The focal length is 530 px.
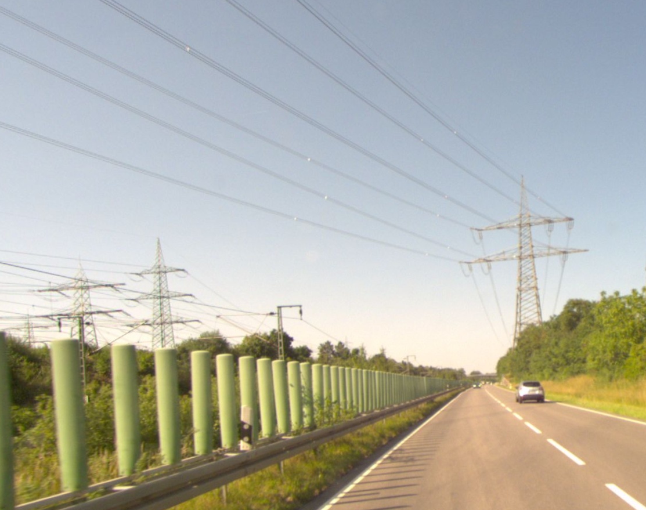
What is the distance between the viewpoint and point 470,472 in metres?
8.62

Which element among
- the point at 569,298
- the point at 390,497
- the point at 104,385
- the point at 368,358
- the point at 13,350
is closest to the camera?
the point at 104,385

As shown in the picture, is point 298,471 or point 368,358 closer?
point 298,471

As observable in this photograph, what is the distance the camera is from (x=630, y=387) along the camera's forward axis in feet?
97.7

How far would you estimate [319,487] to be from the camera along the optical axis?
8.01m

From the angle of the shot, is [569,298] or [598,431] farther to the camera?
[569,298]

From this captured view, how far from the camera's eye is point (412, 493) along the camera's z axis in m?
7.35

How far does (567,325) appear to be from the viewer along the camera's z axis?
191ft

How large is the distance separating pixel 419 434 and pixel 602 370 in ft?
93.4

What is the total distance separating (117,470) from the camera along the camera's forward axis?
16.7 ft

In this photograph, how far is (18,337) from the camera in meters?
51.1

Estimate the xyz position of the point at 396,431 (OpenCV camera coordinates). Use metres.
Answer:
(2.19, 5.45, 16.07)

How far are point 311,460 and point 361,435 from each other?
4.21m

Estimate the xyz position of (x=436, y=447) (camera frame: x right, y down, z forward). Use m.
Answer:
(2.69, 4.66, 12.33)

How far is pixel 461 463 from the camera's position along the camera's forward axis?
9655mm

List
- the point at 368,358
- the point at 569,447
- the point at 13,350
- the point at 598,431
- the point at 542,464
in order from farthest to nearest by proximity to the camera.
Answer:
the point at 13,350 > the point at 368,358 > the point at 598,431 > the point at 569,447 > the point at 542,464

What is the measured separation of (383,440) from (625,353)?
29819 mm

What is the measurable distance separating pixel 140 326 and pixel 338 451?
97.4 feet

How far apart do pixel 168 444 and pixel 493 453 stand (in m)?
7.34

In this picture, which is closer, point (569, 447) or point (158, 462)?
point (158, 462)

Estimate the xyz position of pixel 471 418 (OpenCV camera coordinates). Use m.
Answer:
(6.26, 6.88, 21.59)

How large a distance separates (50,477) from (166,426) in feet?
4.47

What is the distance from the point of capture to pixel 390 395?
61.9ft
